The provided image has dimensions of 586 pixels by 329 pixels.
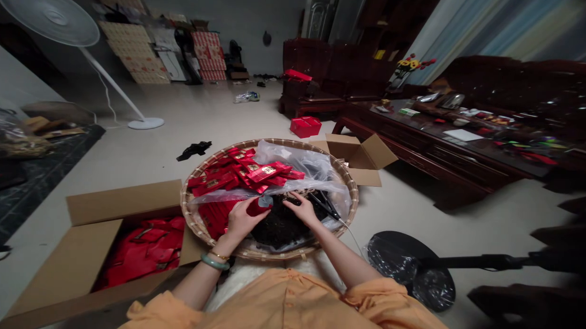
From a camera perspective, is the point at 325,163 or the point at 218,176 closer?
the point at 218,176

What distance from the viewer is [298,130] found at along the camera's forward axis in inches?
66.27

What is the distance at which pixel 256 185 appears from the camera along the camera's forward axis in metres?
0.507

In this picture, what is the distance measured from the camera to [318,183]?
0.529 meters

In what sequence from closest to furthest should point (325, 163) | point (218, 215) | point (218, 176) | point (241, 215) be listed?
point (241, 215) → point (218, 215) → point (218, 176) → point (325, 163)

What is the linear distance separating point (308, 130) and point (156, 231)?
62.45 inches

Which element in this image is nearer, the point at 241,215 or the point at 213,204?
the point at 241,215

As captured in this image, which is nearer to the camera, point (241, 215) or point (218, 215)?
point (241, 215)

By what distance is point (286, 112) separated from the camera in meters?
2.151

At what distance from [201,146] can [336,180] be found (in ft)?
4.343

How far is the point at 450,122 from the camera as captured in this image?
4.294 feet

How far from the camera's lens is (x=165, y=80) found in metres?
3.174

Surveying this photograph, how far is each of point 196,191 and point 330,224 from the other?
0.485 metres

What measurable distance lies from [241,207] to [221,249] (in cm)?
12.0

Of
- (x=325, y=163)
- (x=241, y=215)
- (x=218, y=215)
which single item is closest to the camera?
(x=241, y=215)

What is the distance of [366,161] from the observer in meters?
1.117

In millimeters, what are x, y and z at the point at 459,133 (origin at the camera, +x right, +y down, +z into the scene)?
(1193, -302, 1109)

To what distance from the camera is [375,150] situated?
1.045 meters

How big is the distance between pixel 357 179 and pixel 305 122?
3.786 ft

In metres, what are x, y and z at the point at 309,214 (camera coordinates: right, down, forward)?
(0.048, 0.190, 0.433)

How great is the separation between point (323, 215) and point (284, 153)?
13.18 inches

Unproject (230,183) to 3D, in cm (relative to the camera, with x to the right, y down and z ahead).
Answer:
(-22.7, 9.2, 52.8)

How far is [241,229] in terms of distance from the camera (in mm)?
360
